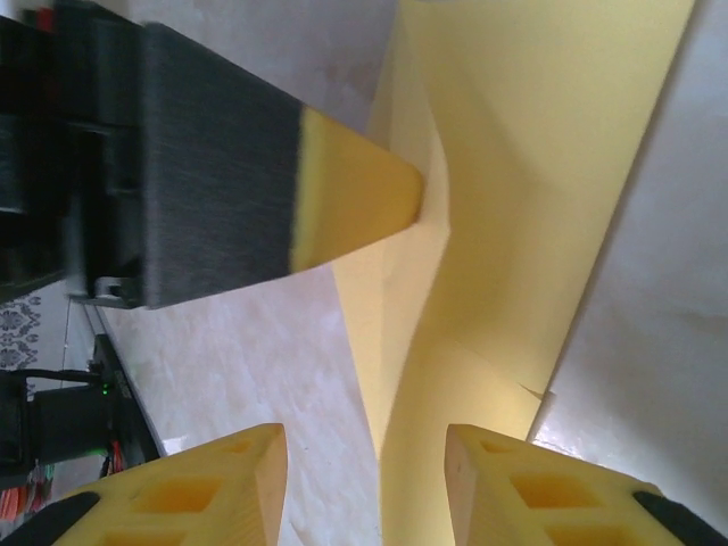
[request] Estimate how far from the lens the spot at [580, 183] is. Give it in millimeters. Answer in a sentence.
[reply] The distance between the camera and the spot at [580, 183] comes out to 109 mm.
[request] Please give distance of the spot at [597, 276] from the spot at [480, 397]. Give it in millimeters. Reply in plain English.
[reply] Straight-line distance, the spot at [597, 276] to the spot at [480, 397]: 48 mm.
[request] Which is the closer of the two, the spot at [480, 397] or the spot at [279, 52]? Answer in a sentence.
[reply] Between the spot at [279, 52] and the spot at [480, 397], the nearer to the camera turns out to be the spot at [480, 397].
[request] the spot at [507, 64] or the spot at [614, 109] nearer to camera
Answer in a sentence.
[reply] Between the spot at [507, 64] and the spot at [614, 109], the one more in the foreground is the spot at [614, 109].
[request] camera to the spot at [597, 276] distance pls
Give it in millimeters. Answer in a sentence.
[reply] Along the camera's viewing axis, the spot at [597, 276] is 106 mm out.
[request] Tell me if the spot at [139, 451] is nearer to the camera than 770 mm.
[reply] Yes.
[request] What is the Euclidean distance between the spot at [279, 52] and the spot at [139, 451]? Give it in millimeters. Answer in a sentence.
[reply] A straight line from the spot at [279, 52] to the spot at [139, 451] would be 314 mm long.
